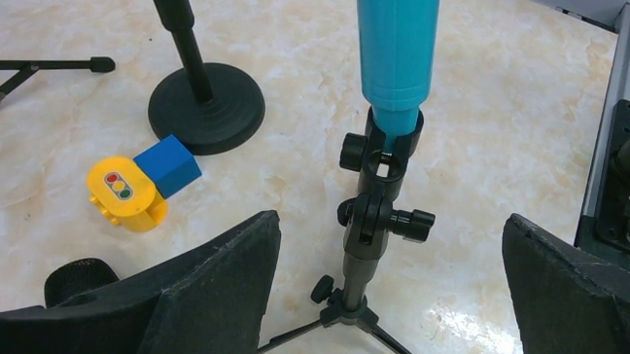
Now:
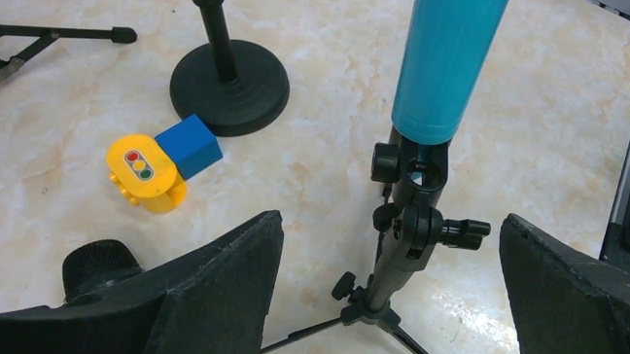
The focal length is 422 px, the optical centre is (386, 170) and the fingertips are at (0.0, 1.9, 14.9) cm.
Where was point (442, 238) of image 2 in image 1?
[391, 226]
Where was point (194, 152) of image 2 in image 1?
[173, 170]
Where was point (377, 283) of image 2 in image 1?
[349, 279]
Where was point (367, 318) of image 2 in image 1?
[346, 318]
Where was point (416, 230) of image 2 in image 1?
[365, 214]
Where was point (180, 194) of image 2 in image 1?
[161, 213]
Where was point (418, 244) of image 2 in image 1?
[367, 229]
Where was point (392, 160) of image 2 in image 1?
[358, 150]
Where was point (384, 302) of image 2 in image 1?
[359, 300]
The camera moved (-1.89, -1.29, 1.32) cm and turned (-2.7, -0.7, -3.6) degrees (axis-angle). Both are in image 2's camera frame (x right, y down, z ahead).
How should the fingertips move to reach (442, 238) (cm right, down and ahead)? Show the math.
In image 1: (391, 226)
Lens distortion: small
Without the rotation = (391, 226) rotated by (2.7, 0.7, 3.6) degrees = (393, 206)
Shift in x = 393 − 442 = -49 px
Pixels from centre = 393 − 386 = 7 px
Depth = (focal length × move right − pixels from centre × move ahead) ÷ shift = (422 × (-1.89) − 7 × 1.32) ÷ (-49) = (-797.58 − 9.24) ÷ (-49) = -806.82 ÷ (-49) = 16.5 cm
Right of the camera = (x − centre x) × depth ÷ focal length = (442 − 386) × 16.5 ÷ 422 = 2.2 cm
Down from the camera = (y − centre y) × depth ÷ focal length = (238 − 170) × 16.5 ÷ 422 = 2.7 cm
From the fingertips = (right, down, depth) − fingertips = (2.2, 2.7, 16.5) − (0.0, 1.9, 14.9) = (2.2, 0.8, 1.6) cm
If I closed now, would that point be between the fingertips? maybe
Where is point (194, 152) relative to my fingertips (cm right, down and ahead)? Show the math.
In image 1: (173, 170)
Lens distortion: small
Without the rotation = (173, 170) rotated by (2.7, 0.7, 3.6) degrees = (180, 137)
Shift in y = 137 − 152 = -15 px
Pixels from centre = 137 − 170 = -33 px
Depth = (focal length × move down − pixels from centre × move ahead) ÷ shift = (422 × (-1.29) − (-33) × 1.32) ÷ (-15) = (-544.38 − (-43.56)) ÷ (-15) = -500.82 ÷ (-15) = 33.4 cm
Right of the camera ≈ -15.3 cm
Down from the camera ≈ -1.4 cm
From the fingertips = (right, down, depth) − fingertips = (-15.3, -1.4, 33.4) − (0.0, 1.9, 14.9) = (-15.3, -3.3, 18.5) cm
If I closed now, would that point be between the fingertips? no
